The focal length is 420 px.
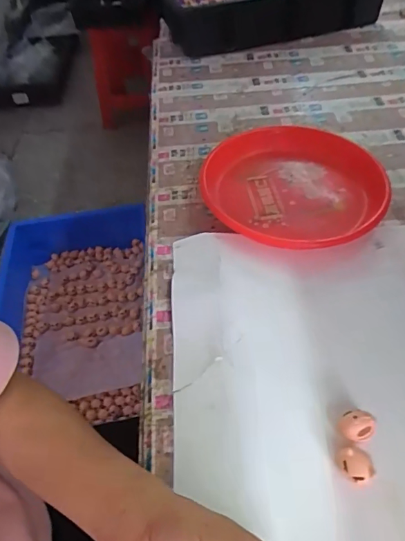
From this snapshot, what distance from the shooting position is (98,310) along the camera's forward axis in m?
1.131

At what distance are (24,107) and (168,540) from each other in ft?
8.528

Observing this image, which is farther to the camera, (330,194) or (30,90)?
(30,90)

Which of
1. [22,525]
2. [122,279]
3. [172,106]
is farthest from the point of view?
[122,279]

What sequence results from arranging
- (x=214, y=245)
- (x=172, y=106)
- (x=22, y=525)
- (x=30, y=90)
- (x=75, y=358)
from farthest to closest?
(x=30, y=90), (x=75, y=358), (x=172, y=106), (x=214, y=245), (x=22, y=525)

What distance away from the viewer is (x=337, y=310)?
43.4 centimetres

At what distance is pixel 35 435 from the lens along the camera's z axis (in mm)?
360

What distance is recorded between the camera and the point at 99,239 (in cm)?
126.3

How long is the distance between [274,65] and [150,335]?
63.3 centimetres

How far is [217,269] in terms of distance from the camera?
48.2 cm

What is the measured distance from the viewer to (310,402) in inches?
15.30

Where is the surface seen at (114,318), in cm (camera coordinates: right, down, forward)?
(-23.4, 12.7, 110.2)

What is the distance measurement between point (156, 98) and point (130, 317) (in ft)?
1.851

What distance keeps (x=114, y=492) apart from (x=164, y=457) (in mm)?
66

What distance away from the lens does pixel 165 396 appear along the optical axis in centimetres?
40.1

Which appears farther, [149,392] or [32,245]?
[32,245]

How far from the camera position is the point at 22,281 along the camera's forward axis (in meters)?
1.224

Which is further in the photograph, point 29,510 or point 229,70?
point 229,70

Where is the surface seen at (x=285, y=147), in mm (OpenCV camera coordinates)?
(123, -183, 619)

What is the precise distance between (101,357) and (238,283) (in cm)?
67.4

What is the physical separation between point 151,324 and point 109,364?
1.993 ft

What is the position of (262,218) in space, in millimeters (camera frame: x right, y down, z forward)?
(76, -65, 529)

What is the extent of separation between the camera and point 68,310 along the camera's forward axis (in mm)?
1137
